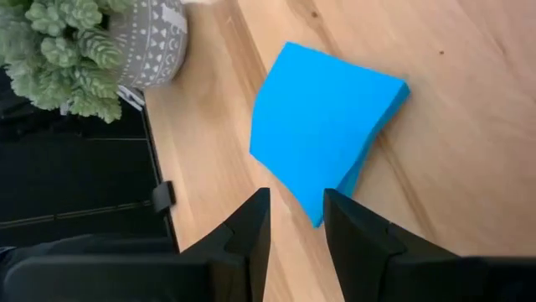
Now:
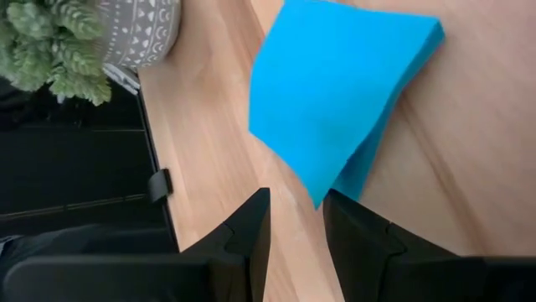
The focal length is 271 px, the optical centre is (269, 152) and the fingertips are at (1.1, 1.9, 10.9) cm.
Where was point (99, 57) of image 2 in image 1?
[114, 81]
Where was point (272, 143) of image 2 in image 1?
[272, 166]
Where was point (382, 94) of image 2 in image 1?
[361, 134]
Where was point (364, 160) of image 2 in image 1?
[350, 183]
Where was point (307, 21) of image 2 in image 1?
[304, 64]
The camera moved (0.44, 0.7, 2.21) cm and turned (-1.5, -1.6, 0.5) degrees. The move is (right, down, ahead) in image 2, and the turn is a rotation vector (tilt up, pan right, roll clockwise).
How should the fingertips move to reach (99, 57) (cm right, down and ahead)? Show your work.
In image 1: (114, 81)
Lens distortion: small
With the camera's turn undone = (114, 81) rotated by (1.5, 1.6, -0.5) degrees = (122, 76)
Disparity in x = 122 − 99 = 23 px
Pixels from centre = 122 − 269 = -147 px
Depth = (focal length × move right − pixels from centre × move ahead) / disparity = (271 × 0.44 − (-147) × 2.21) / 23 = (119.24 − (-324.87)) / 23 = 444.11 / 23 = 19.3 cm
Right of the camera = (x − centre x) × depth / focal length = (99 − 269) × 19.3 / 271 = -12.1 cm
Down from the camera = (y − centre y) × depth / focal length = (57 − 152) × 19.3 / 271 = -6.8 cm
Offset = (right, down, depth) − fingertips = (-12.1, -6.8, 19.3) − (1.1, 1.9, 10.9) = (-13.2, -8.7, 8.4) cm
Would closing now pinch that exact spot? no
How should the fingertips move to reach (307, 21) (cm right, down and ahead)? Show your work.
In image 1: (304, 64)
Lens distortion: small
With the camera's turn undone = (304, 64) rotated by (1.5, 1.6, -0.5) degrees = (311, 55)
Disparity in y = 55 − 21 = 34 px
Pixels from centre = 55 − 152 = -97 px
Depth = (focal length × move down − pixels from centre × move ahead) / disparity = (271 × 0.7 − (-97) × 2.21) / 34 = (189.7 − (-214.37)) / 34 = 404.07 / 34 = 11.9 cm
Right of the camera = (x − centre x) × depth / focal length = (307 − 269) × 11.9 / 271 = 1.7 cm
Down from the camera = (y − centre y) × depth / focal length = (21 − 152) × 11.9 / 271 = -5.8 cm
Offset = (right, down, depth) − fingertips = (1.7, -5.8, 11.9) − (1.1, 1.9, 10.9) = (0.6, -7.7, 1.0) cm
Would closing now pinch that exact spot? no
